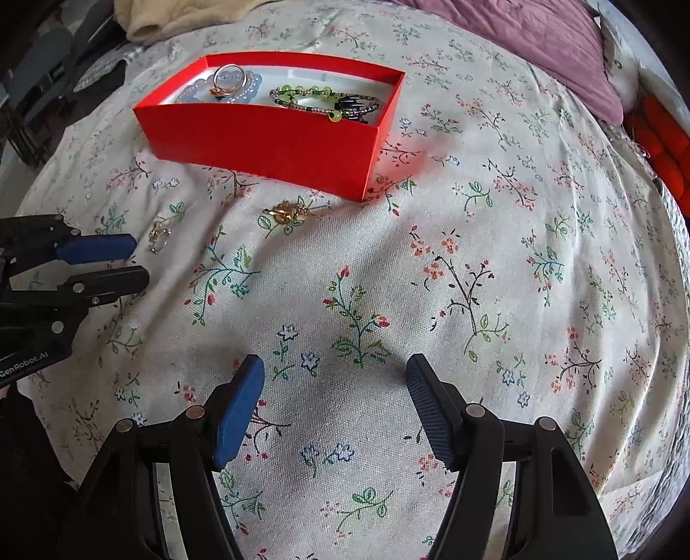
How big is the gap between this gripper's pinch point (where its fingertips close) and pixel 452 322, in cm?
6.3

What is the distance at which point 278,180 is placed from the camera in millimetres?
158

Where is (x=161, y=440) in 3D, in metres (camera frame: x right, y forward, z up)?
(-0.056, 0.061, -0.048)

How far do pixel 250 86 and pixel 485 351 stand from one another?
8.78 inches

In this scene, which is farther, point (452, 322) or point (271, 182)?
point (271, 182)

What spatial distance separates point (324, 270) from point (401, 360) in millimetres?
61

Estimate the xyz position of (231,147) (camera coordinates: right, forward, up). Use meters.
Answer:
(-0.067, 0.140, 0.090)

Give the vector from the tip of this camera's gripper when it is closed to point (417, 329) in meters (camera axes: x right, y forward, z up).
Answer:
(0.039, 0.001, 0.017)

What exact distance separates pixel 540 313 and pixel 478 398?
72mm

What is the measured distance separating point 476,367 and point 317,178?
0.459 feet

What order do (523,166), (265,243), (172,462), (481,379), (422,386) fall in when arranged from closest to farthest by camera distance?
1. (172,462)
2. (422,386)
3. (481,379)
4. (265,243)
5. (523,166)

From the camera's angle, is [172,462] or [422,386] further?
[422,386]

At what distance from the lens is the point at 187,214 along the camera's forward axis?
0.150 metres

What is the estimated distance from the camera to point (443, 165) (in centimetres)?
16.4

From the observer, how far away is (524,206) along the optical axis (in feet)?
0.532

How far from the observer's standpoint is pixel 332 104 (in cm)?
14.1

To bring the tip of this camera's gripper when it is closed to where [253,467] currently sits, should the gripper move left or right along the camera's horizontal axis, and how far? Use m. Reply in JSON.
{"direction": "left", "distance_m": 0.041}

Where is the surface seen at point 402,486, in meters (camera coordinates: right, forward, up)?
(0.031, 0.099, -0.095)

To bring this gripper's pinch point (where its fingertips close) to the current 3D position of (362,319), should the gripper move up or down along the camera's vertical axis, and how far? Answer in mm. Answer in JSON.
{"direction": "up", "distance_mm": 22}

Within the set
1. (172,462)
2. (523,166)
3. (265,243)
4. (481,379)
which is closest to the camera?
(172,462)

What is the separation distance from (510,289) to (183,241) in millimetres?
203

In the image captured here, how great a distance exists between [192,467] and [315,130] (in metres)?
0.144

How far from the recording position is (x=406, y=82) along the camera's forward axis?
210 mm

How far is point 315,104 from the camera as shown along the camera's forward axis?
0.142 metres

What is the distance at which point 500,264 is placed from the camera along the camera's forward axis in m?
0.142

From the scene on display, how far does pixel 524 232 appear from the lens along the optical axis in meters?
0.153
